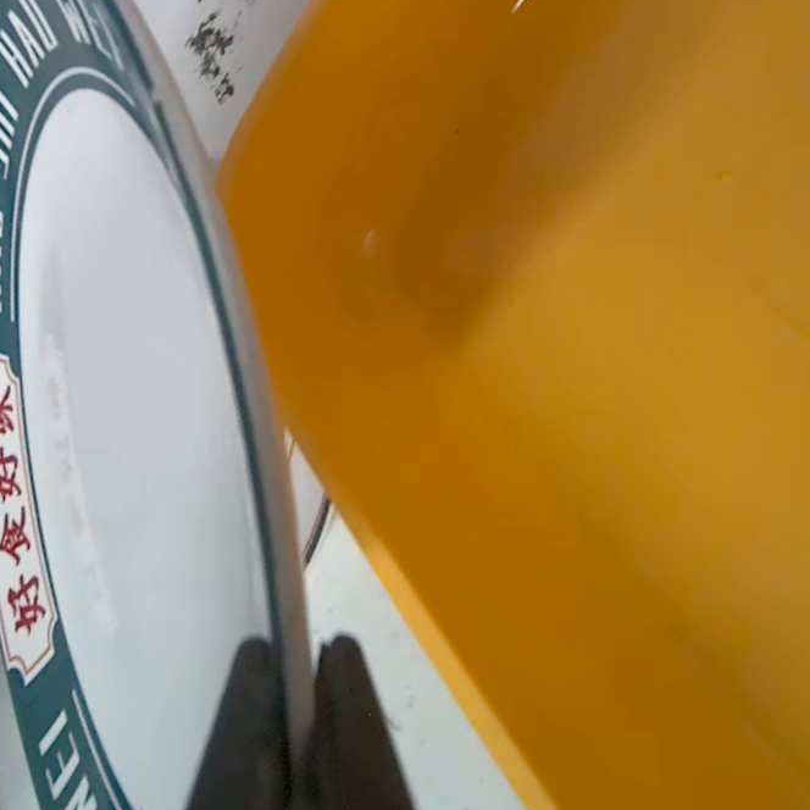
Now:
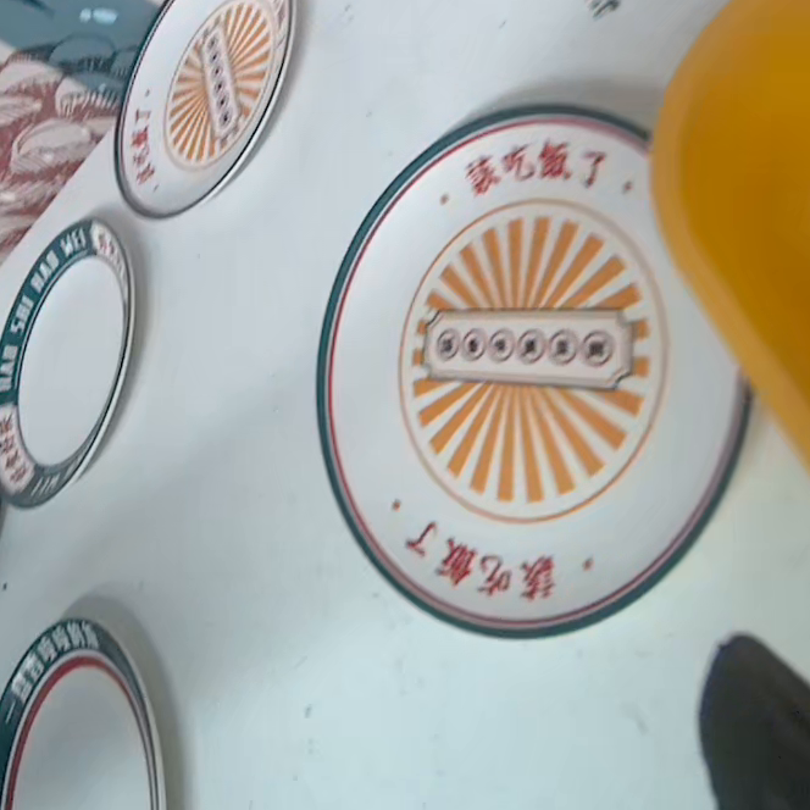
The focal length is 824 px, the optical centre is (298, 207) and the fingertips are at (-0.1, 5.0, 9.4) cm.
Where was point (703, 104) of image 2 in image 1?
[239, 182]
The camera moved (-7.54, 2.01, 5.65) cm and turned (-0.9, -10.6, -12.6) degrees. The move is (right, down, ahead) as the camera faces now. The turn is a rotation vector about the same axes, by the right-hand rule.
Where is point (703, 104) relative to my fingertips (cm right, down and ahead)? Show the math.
Match in image 1: (239, 182)
Lens distortion: small
Without the rotation = (239, 182) rotated by (0.9, 10.6, 12.6) degrees = (399, 173)
Disparity in x = 399 - 703 = -304 px
Pixels from centre = 399 - 298 = 101 px
Depth = (focal length * move right - pixels from centre * move ahead) / disparity = (824 * (-7.54) - 101 * 5.65) / (-304) = (-6212.96 - 570.65) / (-304) = -6783.61 / (-304) = 22.3 cm
Right of the camera ~ 11.0 cm
Down from the camera ~ -2.6 cm
Offset = (right, down, depth) - fingertips = (11.0, -2.6, 22.3) - (-0.1, 5.0, 9.4) = (11.1, -7.6, 12.9) cm
Would closing now pinch that exact spot? no
